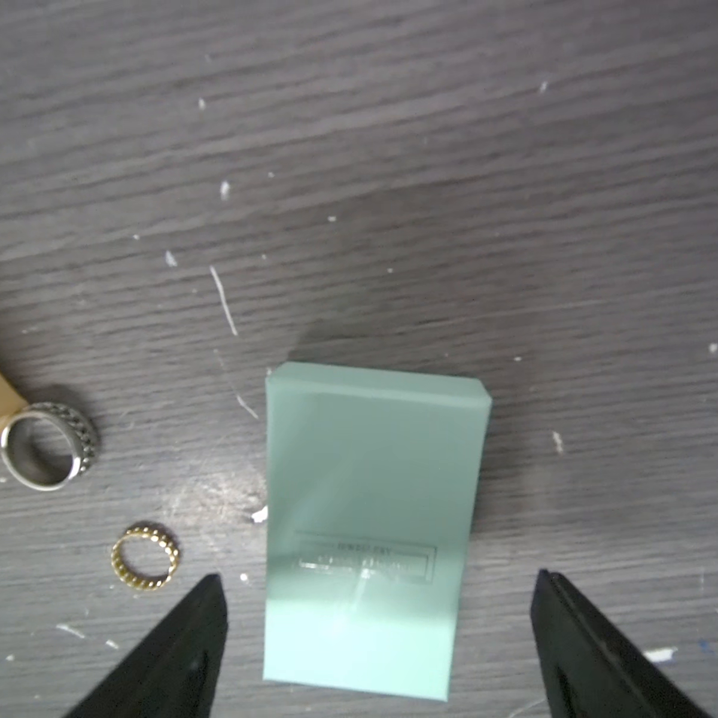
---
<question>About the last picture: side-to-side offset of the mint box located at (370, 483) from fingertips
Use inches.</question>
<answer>left: 0.2 in</answer>
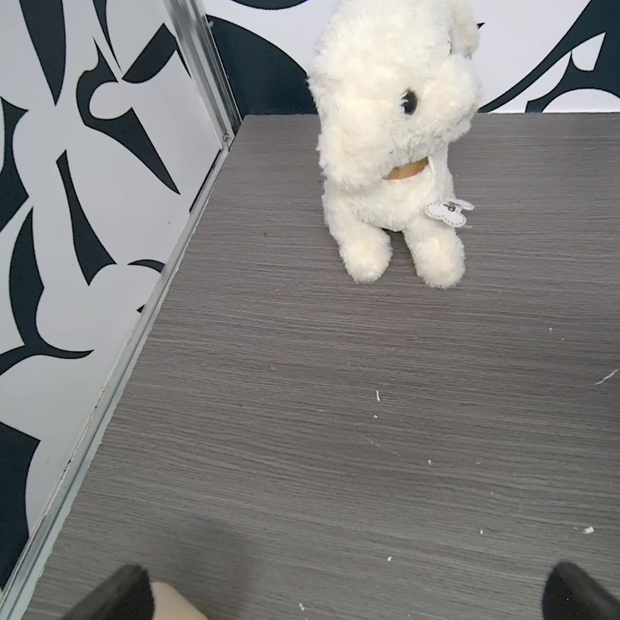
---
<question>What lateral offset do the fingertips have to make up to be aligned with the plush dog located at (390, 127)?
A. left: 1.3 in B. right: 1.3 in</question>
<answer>B</answer>
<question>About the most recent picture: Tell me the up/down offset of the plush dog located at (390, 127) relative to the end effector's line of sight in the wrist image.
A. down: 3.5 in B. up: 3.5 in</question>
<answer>B</answer>
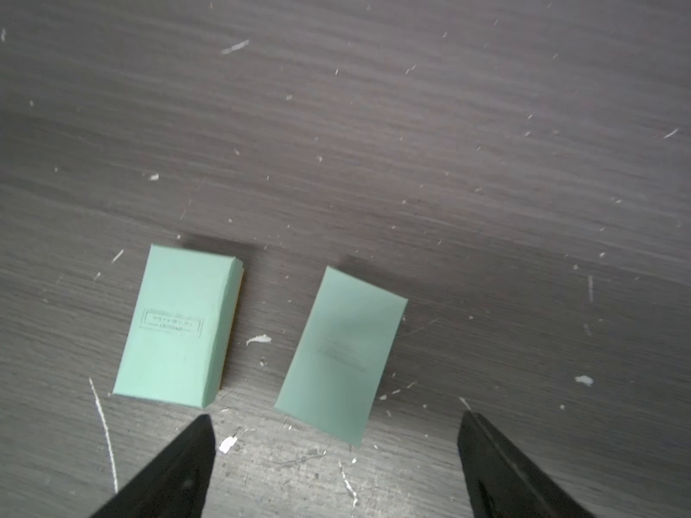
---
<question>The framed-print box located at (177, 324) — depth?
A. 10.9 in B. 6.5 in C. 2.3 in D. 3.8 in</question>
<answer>B</answer>
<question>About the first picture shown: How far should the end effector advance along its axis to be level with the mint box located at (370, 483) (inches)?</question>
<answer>0.3 in</answer>
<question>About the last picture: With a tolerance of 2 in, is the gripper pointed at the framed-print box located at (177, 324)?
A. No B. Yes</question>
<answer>A</answer>
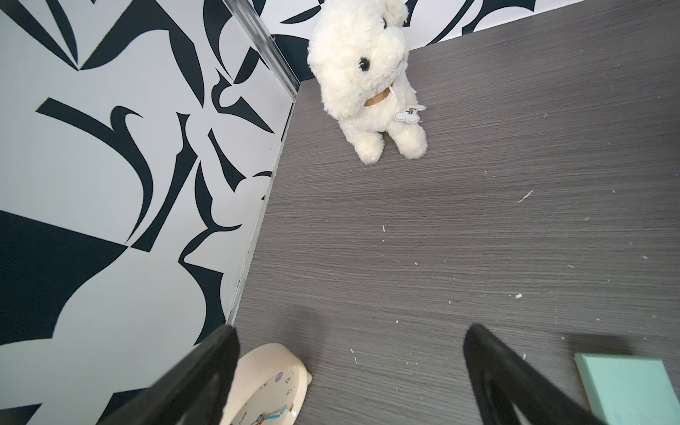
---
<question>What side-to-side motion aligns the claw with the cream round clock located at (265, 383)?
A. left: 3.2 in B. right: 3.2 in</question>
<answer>A</answer>
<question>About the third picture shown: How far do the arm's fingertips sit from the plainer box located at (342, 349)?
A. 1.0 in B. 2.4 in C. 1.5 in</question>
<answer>B</answer>
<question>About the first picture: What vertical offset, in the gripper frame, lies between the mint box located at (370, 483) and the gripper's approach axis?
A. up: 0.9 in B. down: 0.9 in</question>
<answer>A</answer>
